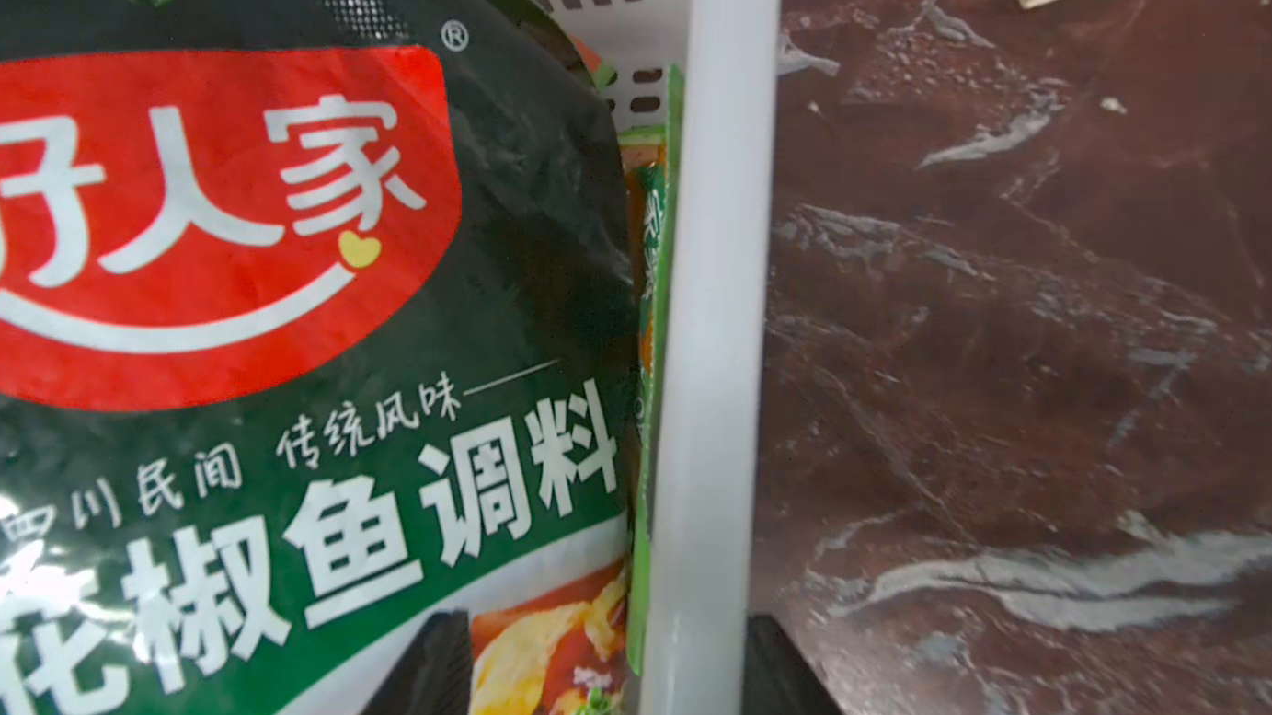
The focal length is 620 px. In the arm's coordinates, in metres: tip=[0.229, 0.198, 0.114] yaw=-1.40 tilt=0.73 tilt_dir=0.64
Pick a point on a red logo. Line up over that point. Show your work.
Red logo: at (155, 320)
Where the gripper would land: (724, 527)
Gap right in the image ≈ -0.058 m
Gap up in the image ≈ 0.046 m
Image right, in the arm's axes = (cos(yaw), sin(yaw)) = (cos(-1.40), sin(-1.40)) = (0.170, -0.985)
Image up, in the arm's axes = (-sin(yaw), cos(yaw)) = (0.985, 0.170)
Move = gap right · image right + gap up · image up = -0.058 · (0.170, -0.985) + 0.046 · (0.985, 0.170) = (0.035, 0.065) m
Goal = tip + move = (0.229, 0.198) + (0.035, 0.065) = (0.264, 0.263) m
Length of the move = √(0.035² + 0.065²) = 0.074 m
Lined up before the move (within 0.02 m)? 0.074 ≥ 0.02, so no
